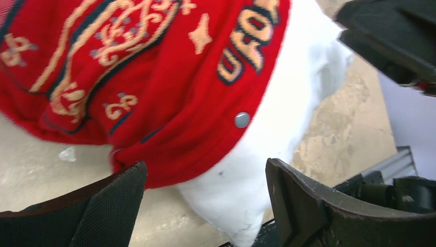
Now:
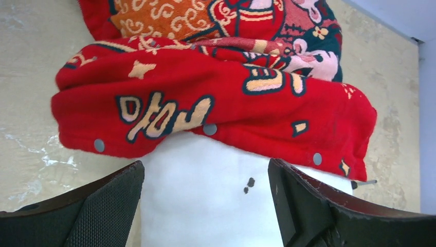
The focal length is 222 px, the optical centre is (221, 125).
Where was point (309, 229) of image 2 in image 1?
on the gripper
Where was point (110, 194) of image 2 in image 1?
on the gripper
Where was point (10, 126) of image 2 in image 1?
out of view
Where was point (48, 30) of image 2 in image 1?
out of view
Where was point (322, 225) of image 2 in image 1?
on the gripper
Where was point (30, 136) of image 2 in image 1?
out of view
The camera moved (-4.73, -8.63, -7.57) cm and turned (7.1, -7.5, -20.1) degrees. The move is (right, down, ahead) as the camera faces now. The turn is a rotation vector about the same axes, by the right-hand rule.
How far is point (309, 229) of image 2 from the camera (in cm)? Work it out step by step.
Match in image 1: it moves with the camera, so can't triangulate
Depth by eye ≈ 8.6 cm
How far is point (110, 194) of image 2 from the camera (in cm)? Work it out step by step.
Match in image 1: it moves with the camera, so can't triangulate
Depth by eye ≈ 9.6 cm
